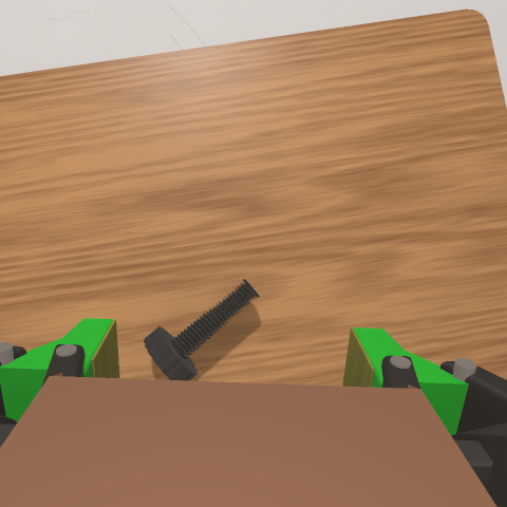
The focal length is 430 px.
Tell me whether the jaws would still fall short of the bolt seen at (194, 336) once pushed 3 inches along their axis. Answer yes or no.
no
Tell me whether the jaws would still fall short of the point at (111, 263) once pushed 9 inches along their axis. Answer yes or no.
no
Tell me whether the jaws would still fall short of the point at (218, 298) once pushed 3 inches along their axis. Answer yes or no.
yes
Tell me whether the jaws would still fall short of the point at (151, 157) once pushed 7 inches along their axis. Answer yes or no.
no
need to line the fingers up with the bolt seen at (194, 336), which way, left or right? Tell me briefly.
Aligning the TCP with the bolt seen at (194, 336) requires a shift to the left.
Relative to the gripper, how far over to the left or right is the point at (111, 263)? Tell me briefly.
Measured sideways from the fingers, the position of the point at (111, 263) is 2.5 inches left.
